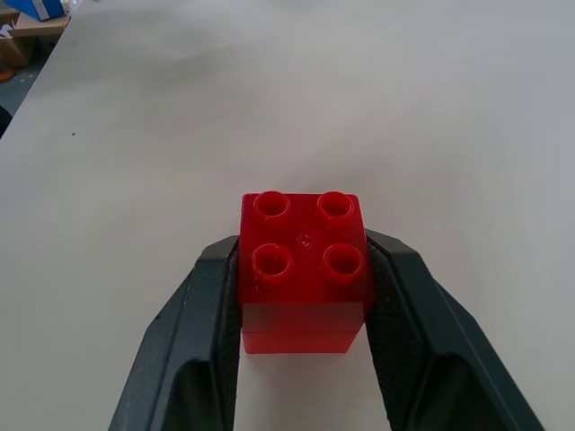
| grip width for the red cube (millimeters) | 29 |
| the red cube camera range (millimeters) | 78 |
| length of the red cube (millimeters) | 43 |
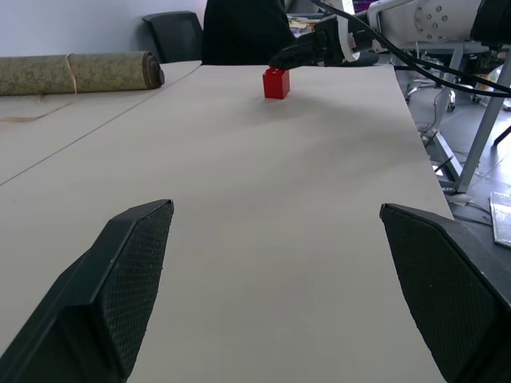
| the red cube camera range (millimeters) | 493 |
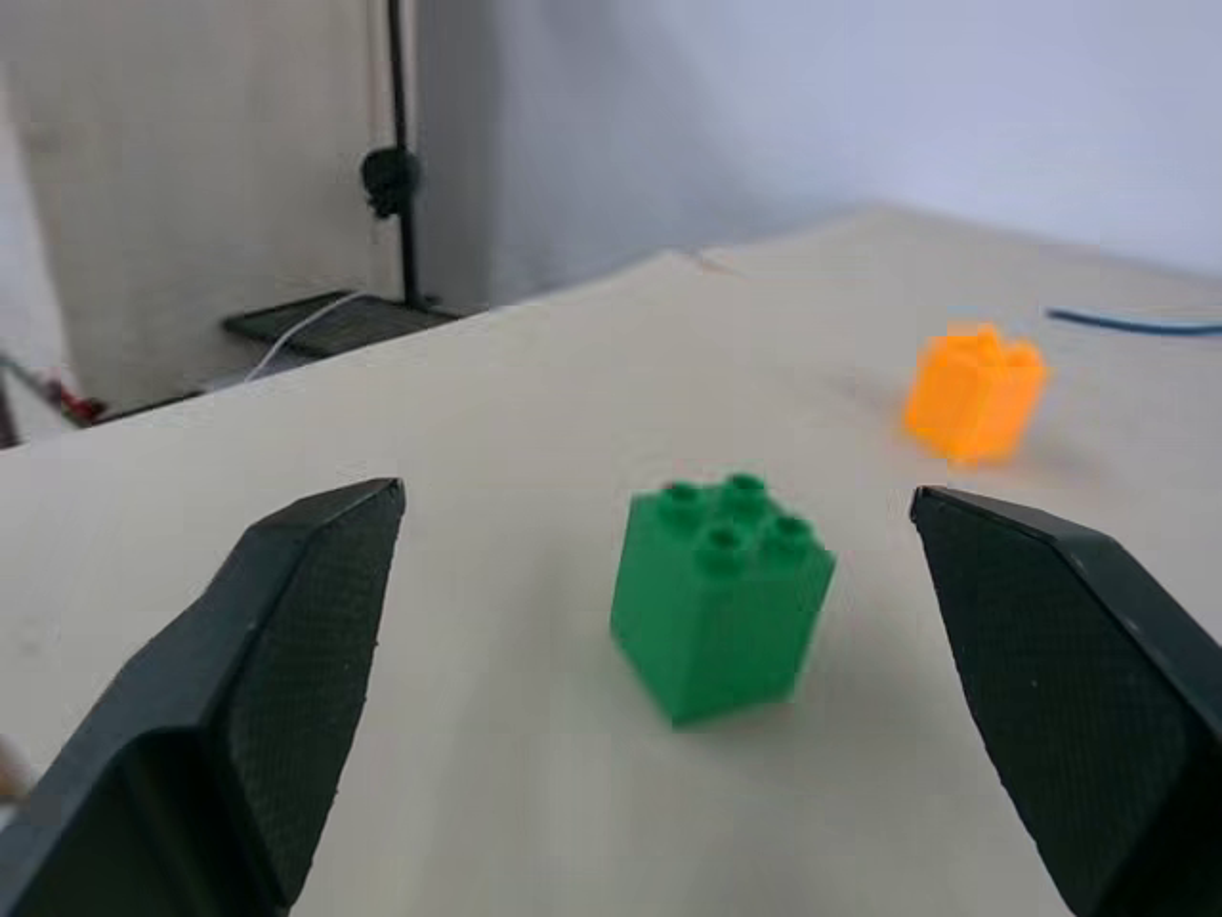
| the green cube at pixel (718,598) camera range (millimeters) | 134 |
